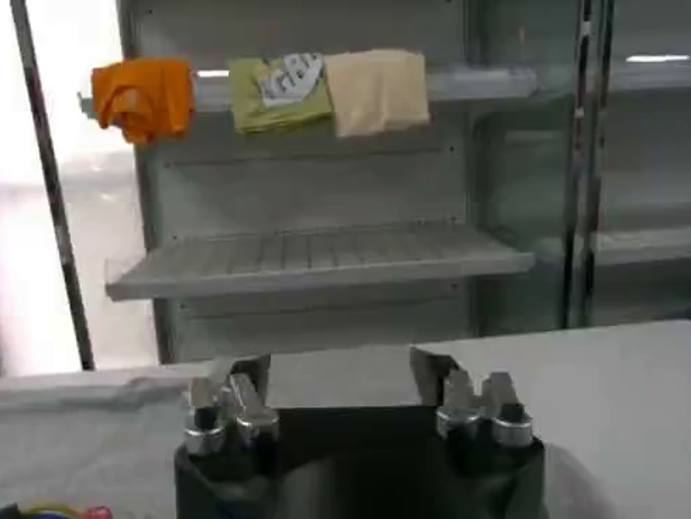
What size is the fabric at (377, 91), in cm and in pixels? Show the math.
Actual size ~ 18.4 cm
Edges: (331, 97), (425, 86)
Size in the image = sqrt((425 - 331)**2 + (97 - 86)**2) = 95 px
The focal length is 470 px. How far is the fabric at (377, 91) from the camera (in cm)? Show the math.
Depth = focal length * actual size / size in the image = 470 * 18.4 / 95 = 91.0 cm
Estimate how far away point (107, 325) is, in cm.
159.1
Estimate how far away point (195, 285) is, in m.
0.95
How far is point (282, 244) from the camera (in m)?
1.19
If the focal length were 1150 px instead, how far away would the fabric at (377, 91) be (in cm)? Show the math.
Depth = focal length * actual size / size in the image = 1150 * 18.4 / 95 = 222.7 cm
